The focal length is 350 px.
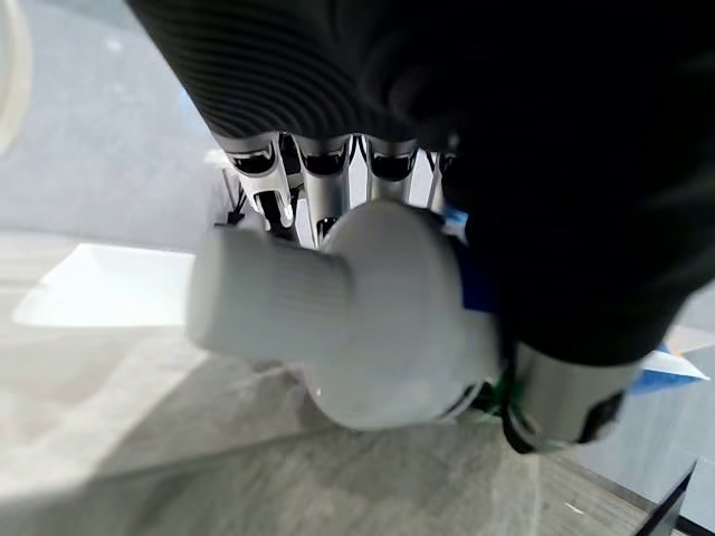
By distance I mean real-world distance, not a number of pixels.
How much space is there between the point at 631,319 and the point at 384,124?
59 mm

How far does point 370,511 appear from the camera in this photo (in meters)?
0.12

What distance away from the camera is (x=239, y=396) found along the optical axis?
0.305 ft

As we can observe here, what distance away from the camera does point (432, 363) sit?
7.2 cm

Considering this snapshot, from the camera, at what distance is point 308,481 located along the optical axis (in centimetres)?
9.0

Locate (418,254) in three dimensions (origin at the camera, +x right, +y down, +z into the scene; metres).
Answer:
(0.012, -0.008, 0.079)

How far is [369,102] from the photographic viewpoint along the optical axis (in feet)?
0.18

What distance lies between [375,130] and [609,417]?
96 millimetres

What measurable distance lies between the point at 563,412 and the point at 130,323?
21.6 cm

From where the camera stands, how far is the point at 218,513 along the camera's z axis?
0.268 ft

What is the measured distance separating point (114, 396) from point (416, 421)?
0.07 metres

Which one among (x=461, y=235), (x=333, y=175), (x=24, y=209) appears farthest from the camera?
(x=24, y=209)

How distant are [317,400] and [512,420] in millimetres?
46

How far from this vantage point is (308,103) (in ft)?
0.21

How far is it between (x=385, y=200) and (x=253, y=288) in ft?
0.13

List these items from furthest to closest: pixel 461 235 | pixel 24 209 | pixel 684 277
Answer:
pixel 24 209
pixel 461 235
pixel 684 277

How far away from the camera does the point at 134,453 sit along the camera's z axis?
0.06 metres

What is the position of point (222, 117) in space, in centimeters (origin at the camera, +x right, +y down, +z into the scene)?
(-3.4, -4.1, 8.3)

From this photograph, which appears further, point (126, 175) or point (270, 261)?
point (126, 175)

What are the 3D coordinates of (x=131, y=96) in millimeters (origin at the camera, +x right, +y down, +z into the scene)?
(-301, -248, 448)

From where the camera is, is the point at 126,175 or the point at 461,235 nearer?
the point at 461,235

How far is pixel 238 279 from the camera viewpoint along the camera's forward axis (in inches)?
3.04

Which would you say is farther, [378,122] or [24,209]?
[24,209]
